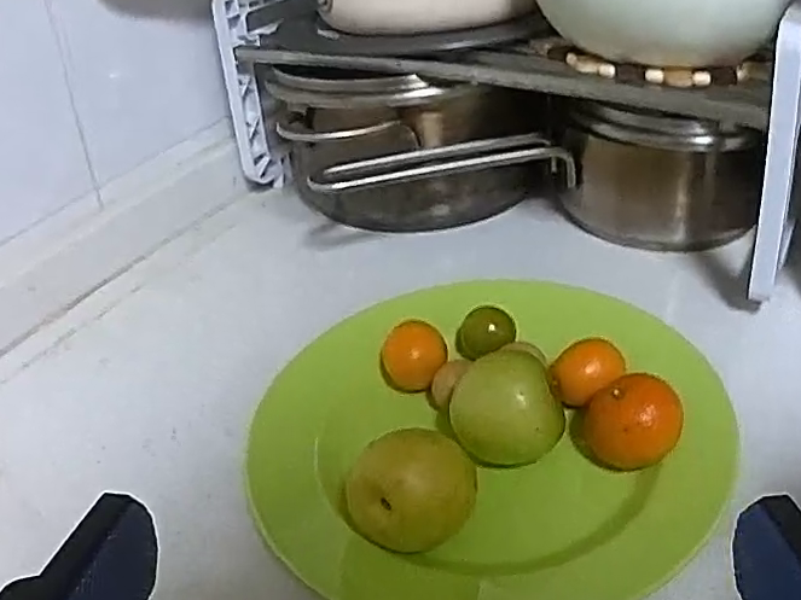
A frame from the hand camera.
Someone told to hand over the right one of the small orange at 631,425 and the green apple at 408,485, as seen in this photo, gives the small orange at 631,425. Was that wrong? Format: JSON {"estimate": "no"}
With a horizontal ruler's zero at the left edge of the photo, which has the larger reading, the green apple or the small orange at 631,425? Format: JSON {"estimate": "the small orange"}
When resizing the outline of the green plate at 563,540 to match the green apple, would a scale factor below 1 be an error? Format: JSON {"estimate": "no"}
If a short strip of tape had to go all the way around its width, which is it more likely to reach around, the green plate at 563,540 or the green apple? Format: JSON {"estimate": "the green apple"}
